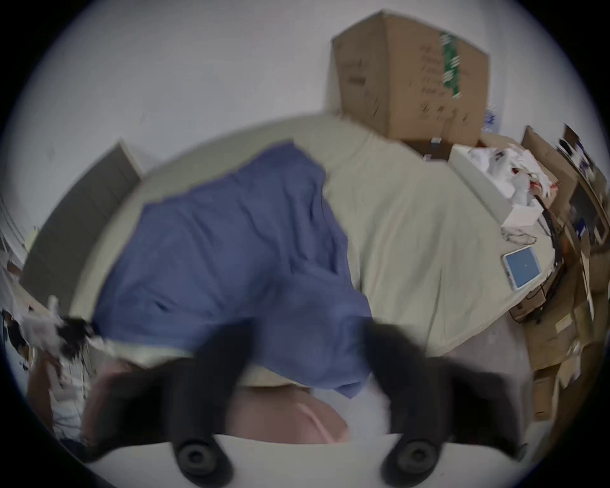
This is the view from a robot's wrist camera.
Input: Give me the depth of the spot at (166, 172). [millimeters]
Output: 697 millimeters
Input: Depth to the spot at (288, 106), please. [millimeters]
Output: 872 millimeters
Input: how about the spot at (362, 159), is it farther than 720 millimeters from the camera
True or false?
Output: false
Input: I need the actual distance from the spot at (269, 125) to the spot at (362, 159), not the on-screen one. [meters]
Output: 0.614 meters
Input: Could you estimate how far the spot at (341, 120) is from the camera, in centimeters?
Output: 69.0 centimeters
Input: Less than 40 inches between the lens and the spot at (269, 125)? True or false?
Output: true
